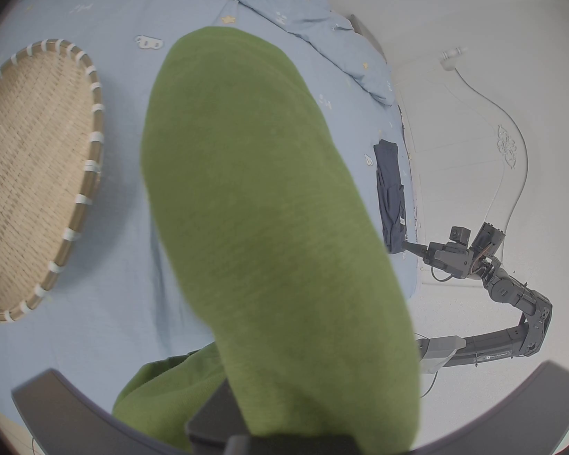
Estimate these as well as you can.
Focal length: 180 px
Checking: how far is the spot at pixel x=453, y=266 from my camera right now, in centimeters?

about 21.3 centimeters

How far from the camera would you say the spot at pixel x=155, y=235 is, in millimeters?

about 186 millimeters

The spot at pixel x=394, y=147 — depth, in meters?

about 0.629 meters

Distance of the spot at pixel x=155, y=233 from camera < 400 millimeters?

yes

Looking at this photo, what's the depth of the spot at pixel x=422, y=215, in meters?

about 0.814 meters

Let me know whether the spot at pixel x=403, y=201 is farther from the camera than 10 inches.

yes

